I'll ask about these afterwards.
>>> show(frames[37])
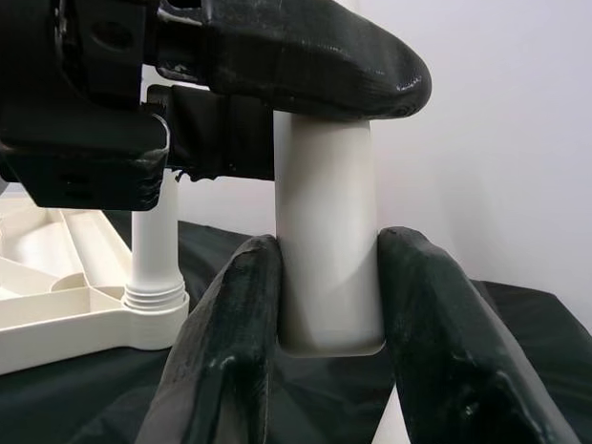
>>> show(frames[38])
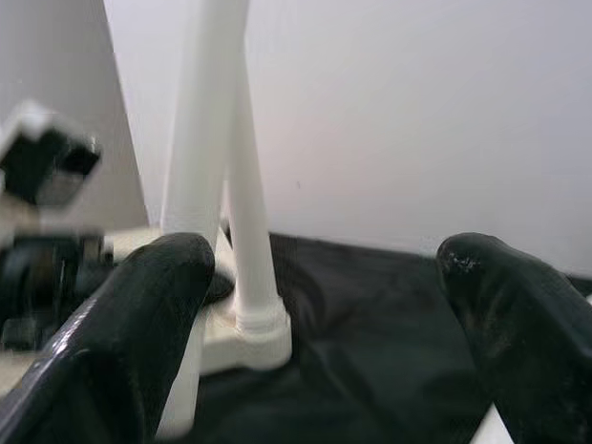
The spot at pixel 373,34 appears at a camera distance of 20.4 inches.
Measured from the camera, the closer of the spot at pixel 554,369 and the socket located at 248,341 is the spot at pixel 554,369.
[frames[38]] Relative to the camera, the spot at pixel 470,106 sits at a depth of 18.7 inches.
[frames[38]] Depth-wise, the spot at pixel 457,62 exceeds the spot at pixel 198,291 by 14.9 inches.
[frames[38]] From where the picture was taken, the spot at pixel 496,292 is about 3.0 inches away.
